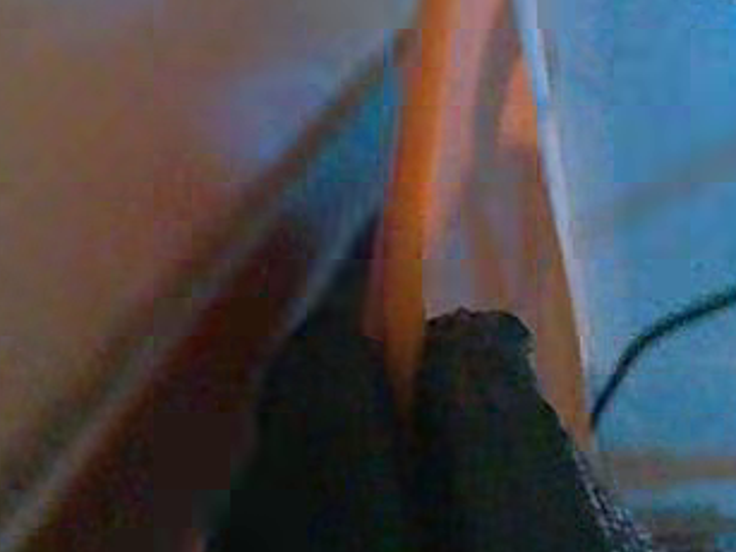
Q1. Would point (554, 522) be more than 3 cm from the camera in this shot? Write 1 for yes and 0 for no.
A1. 1

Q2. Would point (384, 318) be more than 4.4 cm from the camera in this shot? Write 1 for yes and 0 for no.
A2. 1

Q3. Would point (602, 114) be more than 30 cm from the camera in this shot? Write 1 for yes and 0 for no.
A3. 1

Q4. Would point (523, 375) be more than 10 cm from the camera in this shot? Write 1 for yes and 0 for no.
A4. 0

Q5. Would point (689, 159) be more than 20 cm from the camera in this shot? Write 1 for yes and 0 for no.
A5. 1

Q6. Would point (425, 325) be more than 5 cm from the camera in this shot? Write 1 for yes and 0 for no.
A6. 1

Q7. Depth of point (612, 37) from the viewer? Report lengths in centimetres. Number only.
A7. 41.6

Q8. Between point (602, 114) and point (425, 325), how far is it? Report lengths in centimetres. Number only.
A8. 36.2

